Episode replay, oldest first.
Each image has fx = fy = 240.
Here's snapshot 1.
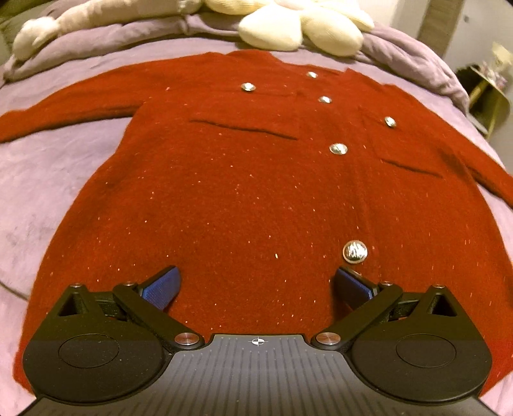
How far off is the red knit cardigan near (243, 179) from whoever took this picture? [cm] ~19.2 cm
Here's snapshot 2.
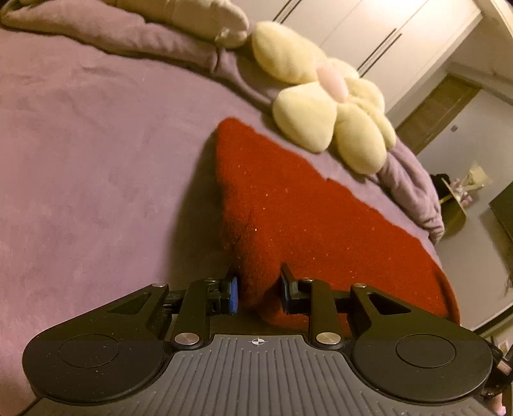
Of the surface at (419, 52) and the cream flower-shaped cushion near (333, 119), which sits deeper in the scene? the surface at (419, 52)
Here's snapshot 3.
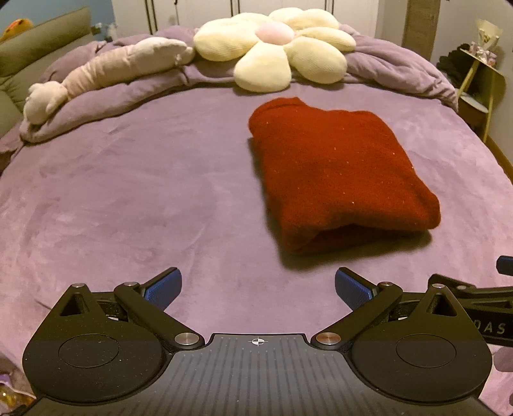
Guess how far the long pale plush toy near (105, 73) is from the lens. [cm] ~55.8 cm
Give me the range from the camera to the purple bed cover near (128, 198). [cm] ~35.6 cm
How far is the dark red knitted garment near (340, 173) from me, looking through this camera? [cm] ~25.0 cm
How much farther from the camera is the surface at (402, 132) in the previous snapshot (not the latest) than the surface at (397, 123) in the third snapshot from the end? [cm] 282.1 cm
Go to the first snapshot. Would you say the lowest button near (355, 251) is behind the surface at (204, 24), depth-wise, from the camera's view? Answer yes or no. no
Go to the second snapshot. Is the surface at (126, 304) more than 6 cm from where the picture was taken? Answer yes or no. yes
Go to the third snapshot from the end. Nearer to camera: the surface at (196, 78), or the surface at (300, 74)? the surface at (196, 78)
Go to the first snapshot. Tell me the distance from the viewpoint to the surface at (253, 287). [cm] ~14.2 cm
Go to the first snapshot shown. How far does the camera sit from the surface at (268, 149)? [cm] ~21.8 cm
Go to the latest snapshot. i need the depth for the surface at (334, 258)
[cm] ~27.1 cm
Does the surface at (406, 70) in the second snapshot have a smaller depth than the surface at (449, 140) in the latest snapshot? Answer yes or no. no
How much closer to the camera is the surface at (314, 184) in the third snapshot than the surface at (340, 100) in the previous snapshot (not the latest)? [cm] 31.6 cm
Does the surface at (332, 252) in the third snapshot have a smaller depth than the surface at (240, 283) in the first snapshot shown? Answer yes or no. no
